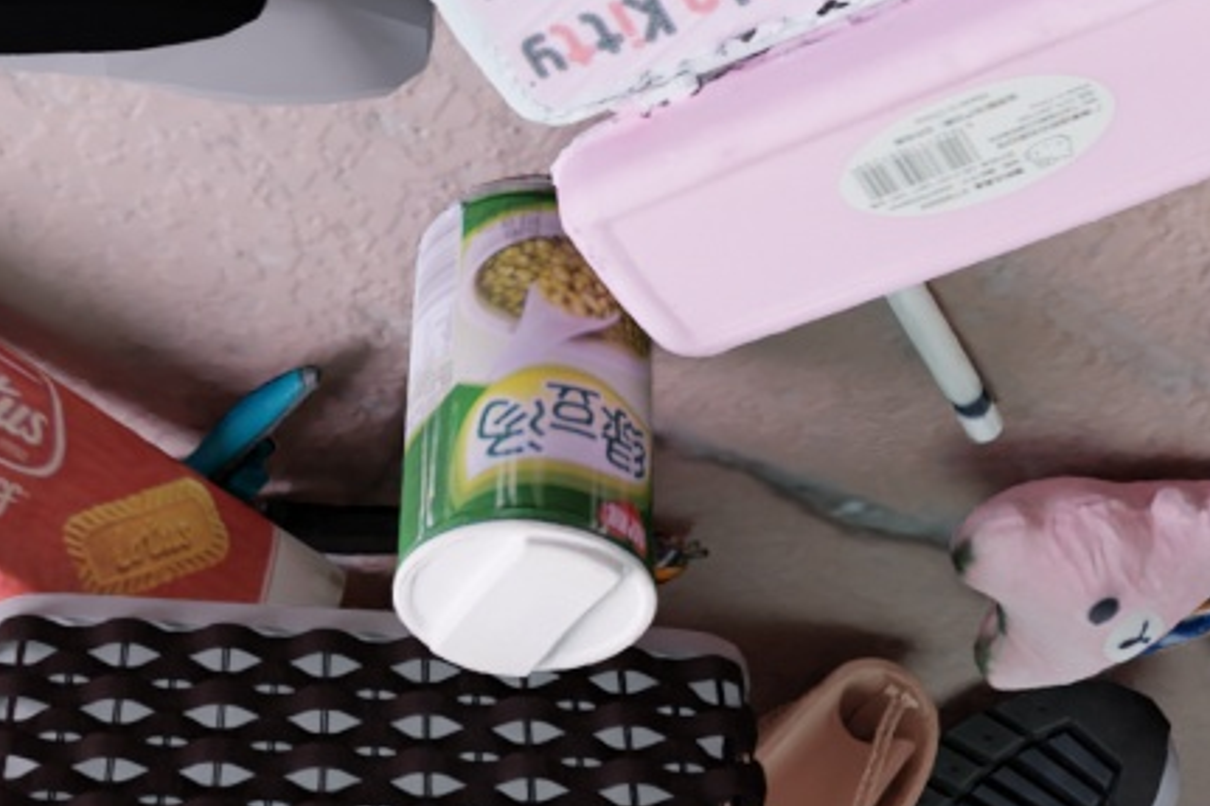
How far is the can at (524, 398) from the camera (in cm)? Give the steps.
Edge pixels: (533, 176), (530, 676)
Physical span ≈ 13.4 cm
Span in pixels = √((533 - 530)² + (676 - 176)²) = 500 px
Focal length ≈ 2580 px
Depth = focal length · physical span / span in pixels = 2580 · 13.4 / 500 = 69.1 cm
